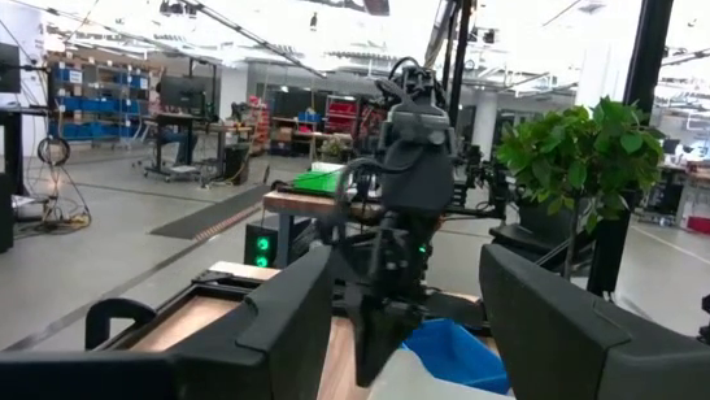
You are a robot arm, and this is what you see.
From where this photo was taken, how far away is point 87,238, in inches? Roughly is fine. 133in
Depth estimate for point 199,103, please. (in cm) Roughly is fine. 547cm
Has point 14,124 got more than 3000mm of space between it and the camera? yes
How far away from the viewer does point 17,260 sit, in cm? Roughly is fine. 287cm
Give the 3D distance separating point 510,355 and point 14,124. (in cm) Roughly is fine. 462cm
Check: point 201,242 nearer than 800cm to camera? yes
